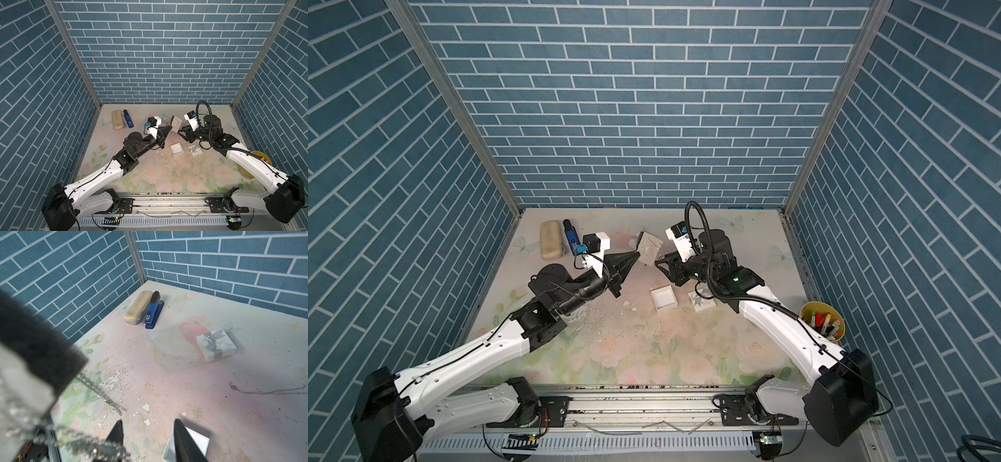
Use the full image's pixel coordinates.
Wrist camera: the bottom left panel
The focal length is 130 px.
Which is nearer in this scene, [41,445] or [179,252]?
[41,445]

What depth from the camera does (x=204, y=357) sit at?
398 millimetres

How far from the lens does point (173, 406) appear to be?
13.27 inches

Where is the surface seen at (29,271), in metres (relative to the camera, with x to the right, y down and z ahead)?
(-0.457, -0.258, 0.452)

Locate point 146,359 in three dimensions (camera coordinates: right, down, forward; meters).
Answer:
(-0.027, 0.042, 0.442)

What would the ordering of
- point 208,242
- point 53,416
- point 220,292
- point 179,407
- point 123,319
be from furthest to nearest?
point 123,319 → point 220,292 → point 208,242 → point 53,416 → point 179,407

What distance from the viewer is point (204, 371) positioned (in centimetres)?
37.2

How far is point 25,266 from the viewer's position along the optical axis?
1.443 feet

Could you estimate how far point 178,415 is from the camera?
1.057 feet

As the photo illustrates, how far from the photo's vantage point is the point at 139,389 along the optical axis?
0.385m

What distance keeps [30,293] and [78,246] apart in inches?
10.23

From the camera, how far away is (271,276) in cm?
39.9

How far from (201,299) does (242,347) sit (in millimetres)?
246

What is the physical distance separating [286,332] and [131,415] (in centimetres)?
47.5

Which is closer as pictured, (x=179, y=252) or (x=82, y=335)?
(x=179, y=252)

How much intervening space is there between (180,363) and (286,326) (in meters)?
0.304

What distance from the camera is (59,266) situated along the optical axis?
0.507m

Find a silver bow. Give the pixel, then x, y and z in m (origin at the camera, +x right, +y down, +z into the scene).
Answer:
(216, 345), at (0.170, -0.003, 0.371)

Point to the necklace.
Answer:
(102, 393)
